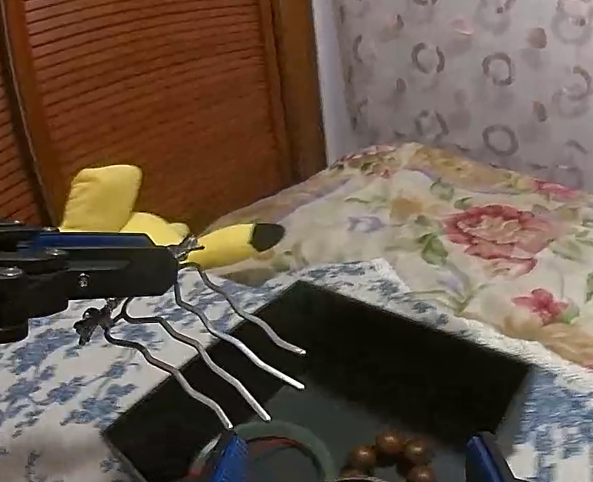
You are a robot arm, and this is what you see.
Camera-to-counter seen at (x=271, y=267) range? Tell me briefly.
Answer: The camera can't see the counter from here.
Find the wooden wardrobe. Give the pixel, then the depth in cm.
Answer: (x=101, y=15), 81.7 cm
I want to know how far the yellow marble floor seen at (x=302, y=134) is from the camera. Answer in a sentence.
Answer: No yellow marble floor in view, so I can't say.
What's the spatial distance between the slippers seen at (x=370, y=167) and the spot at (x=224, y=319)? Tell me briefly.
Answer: This photo doesn't show any slippers.
